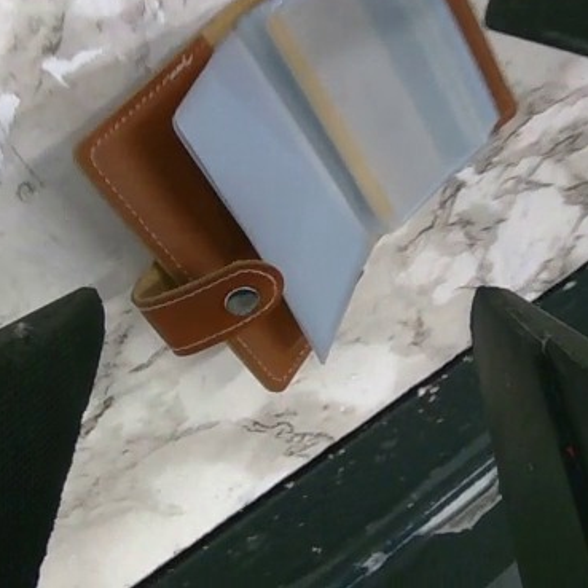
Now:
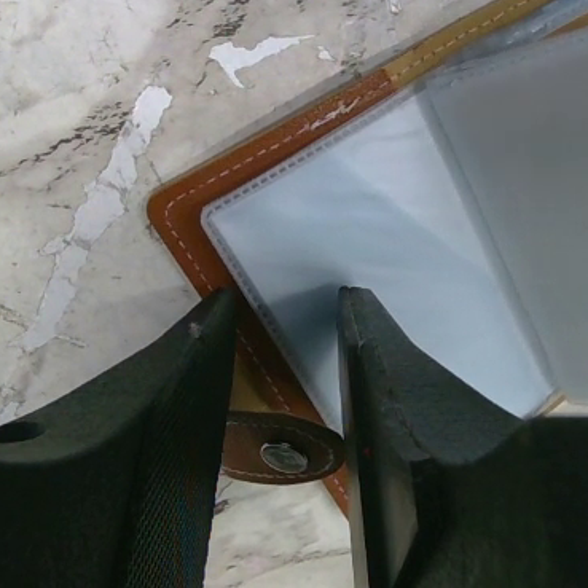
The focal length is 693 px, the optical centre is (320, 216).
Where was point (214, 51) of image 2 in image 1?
[45, 64]
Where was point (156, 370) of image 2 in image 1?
on the gripper
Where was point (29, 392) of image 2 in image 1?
out of view
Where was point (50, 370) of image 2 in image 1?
out of view
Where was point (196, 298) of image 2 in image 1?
[62, 241]
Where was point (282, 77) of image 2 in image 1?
[95, 76]
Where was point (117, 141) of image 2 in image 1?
out of view
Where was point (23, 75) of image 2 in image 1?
out of view
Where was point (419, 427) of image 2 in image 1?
on the gripper
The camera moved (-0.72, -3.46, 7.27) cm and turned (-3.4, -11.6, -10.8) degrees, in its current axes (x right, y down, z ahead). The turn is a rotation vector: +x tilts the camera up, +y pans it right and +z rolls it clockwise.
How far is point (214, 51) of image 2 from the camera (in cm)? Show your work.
Same point in image 1: (45, 64)
Lens distortion: small
Corrected for the turn = (45, 64) rotated by (3.4, 11.6, 10.8) degrees = (229, -5)
Disparity in y = -5 − 51 = -56 px
Pixels from centre = -5 − 216 = -221 px
Depth = (focal length × move down − pixels from centre × move ahead) ÷ disparity = (693 × (-3.46) − (-221) × 7.27) ÷ (-56) = (-2397.78 − (-1606.67)) ÷ (-56) = -791.11 ÷ (-56) = 14.1 cm
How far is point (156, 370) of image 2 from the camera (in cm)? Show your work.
Same point in image 1: it moves with the camera, so can't triangulate
Depth by eye ≈ 9.6 cm
